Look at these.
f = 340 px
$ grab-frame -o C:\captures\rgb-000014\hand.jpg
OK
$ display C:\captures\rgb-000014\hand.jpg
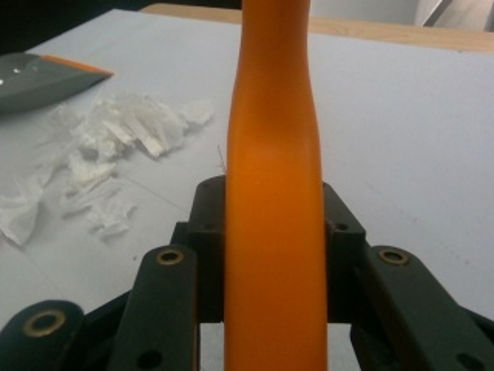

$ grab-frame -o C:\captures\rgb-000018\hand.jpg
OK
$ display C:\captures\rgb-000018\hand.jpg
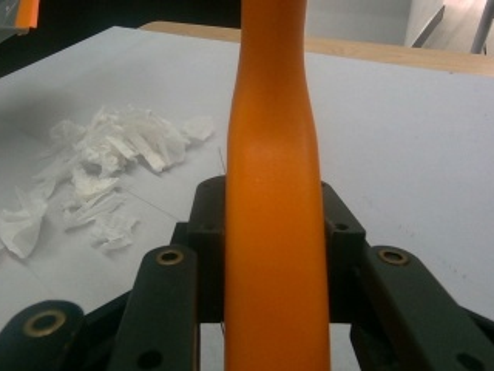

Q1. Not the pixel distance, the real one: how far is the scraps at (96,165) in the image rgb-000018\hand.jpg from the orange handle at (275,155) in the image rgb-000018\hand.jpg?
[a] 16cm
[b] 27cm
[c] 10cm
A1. b

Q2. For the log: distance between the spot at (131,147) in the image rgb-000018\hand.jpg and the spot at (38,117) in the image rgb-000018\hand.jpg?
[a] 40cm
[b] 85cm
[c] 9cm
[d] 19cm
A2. d

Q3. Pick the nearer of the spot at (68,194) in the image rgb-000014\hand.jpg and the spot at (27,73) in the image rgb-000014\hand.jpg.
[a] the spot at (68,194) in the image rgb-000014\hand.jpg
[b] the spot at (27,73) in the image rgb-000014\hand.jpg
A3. a

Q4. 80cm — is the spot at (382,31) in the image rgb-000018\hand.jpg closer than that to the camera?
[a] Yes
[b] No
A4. b

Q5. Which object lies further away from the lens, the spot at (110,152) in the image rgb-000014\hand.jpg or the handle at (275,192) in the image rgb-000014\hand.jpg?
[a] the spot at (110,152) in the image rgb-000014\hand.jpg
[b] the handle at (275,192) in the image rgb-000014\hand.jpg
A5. a

